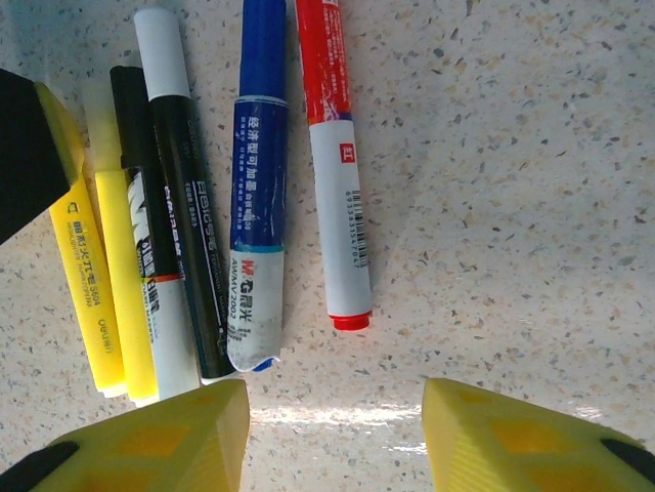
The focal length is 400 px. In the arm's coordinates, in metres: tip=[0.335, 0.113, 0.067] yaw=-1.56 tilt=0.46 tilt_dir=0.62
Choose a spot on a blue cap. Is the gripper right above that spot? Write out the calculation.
Blue cap: pixel (264, 15)
Going straight down, the gripper lands at: (376, 330)
Error right in the picture ~ -0.032 m
Error up in the picture ~ 0.107 m
Picture right, in the arm's axes = (cos(yaw), sin(yaw)) = (cos(-1.56), sin(-1.56)) = (0.011, -1.000)
Picture up, in the arm's axes = (-sin(yaw), cos(yaw)) = (1.000, 0.011)
Move = error right * picture right + error up * picture up = -0.032 * (0.011, -1.000) + 0.107 * (1.000, 0.011) = (0.107, 0.033) m
Goal = tip + move = (0.335, 0.113) + (0.107, 0.033) = (0.442, 0.146) m
Distance to move = sqrt(0.107**2 + 0.033**2) = 0.112 m
Lined up (within 0.02 m)? 0.112 >= 0.02, so no
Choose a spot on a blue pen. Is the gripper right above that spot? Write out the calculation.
Blue pen: pixel (260, 107)
Going straight down, the gripper lands at: (376, 330)
Error right in the picture ~ -0.034 m
Error up in the picture ~ 0.078 m
Picture right, in the arm's axes = (cos(yaw), sin(yaw)) = (cos(-1.56), sin(-1.56)) = (0.011, -1.000)
Picture up, in the arm's axes = (-sin(yaw), cos(yaw)) = (1.000, 0.011)
Move = error right * picture right + error up * picture up = -0.034 * (0.011, -1.000) + 0.078 * (1.000, 0.011) = (0.078, 0.035) m
Goal = tip + move = (0.335, 0.113) + (0.078, 0.035) = (0.413, 0.148) m
Distance to move = sqrt(0.078**2 + 0.035**2) = 0.085 m
Lined up (within 0.02 m)? 0.085 >= 0.02, so no
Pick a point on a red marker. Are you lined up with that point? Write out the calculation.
Red marker: pixel (319, 15)
Going straight down, the gripper lands at: (376, 330)
Error right in the picture ~ -0.014 m
Error up in the picture ~ 0.105 m
Picture right, in the arm's axes = (cos(yaw), sin(yaw)) = (cos(-1.56), sin(-1.56)) = (0.011, -1.000)
Picture up, in the arm's axes = (-sin(yaw), cos(yaw)) = (1.000, 0.011)
Move = error right * picture right + error up * picture up = -0.014 * (0.011, -1.000) + 0.105 * (1.000, 0.011) = (0.105, 0.015) m
Goal = tip + move = (0.335, 0.113) + (0.105, 0.015) = (0.440, 0.128) m
Distance to move = sqrt(0.105**2 + 0.015**2) = 0.106 m
Lined up (within 0.02 m)? 0.106 >= 0.02, so no
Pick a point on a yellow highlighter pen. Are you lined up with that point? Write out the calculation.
Yellow highlighter pen: pixel (96, 92)
Going straight down, the gripper lands at: (376, 330)
Error right in the picture ~ -0.117 m
Error up in the picture ~ 0.095 m
Picture right, in the arm's axes = (cos(yaw), sin(yaw)) = (cos(-1.56), sin(-1.56)) = (0.011, -1.000)
Picture up, in the arm's axes = (-sin(yaw), cos(yaw)) = (1.000, 0.011)
Move = error right * picture right + error up * picture up = -0.117 * (0.011, -1.000) + 0.095 * (1.000, 0.011) = (0.094, 0.118) m
Goal = tip + move = (0.335, 0.113) + (0.094, 0.118) = (0.429, 0.231) m
Distance to move = sqrt(0.094**2 + 0.118**2) = 0.151 m
Lined up (within 0.02 m)? 0.151 >= 0.02, so no
